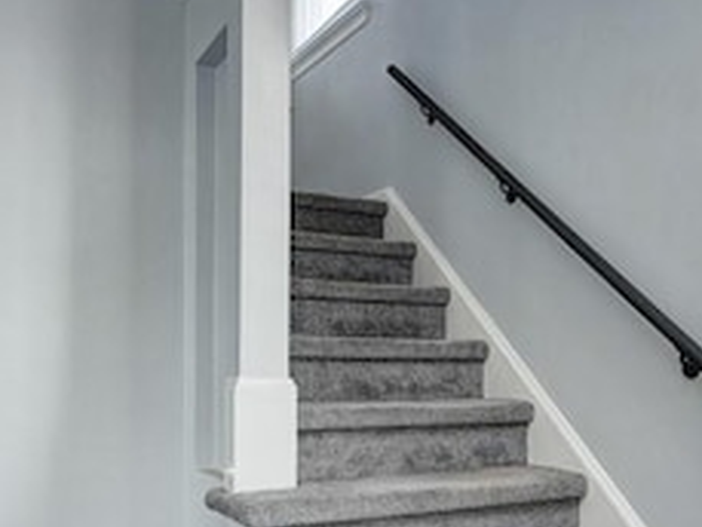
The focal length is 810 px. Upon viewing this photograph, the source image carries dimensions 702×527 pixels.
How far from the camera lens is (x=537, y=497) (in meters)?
2.17

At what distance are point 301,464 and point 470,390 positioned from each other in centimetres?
82

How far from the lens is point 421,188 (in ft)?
10.8

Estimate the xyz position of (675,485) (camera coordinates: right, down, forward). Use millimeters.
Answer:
(824, 573, 2012)

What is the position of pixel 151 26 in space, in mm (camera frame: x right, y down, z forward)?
(-635, -730, 2694)

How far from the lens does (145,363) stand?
2.54 metres

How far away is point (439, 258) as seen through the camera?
3.10 meters

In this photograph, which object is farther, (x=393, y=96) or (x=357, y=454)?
(x=393, y=96)

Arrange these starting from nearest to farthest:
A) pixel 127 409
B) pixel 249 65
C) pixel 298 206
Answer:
pixel 249 65
pixel 127 409
pixel 298 206

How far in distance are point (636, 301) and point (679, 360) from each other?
18 cm

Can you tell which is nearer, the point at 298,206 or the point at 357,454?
the point at 357,454

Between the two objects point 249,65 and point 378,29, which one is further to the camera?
point 378,29

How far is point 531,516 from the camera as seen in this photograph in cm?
218

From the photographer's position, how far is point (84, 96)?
255cm

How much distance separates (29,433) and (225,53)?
1.26 metres

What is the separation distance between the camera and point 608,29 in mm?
2452

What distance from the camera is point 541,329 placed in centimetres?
254

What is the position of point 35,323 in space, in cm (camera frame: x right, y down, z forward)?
(-94, 19, 239)

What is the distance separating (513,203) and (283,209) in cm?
97

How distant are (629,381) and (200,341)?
129 centimetres

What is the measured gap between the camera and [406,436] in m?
2.30

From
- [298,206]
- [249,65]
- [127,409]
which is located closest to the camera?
[249,65]

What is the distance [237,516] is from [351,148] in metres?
2.35
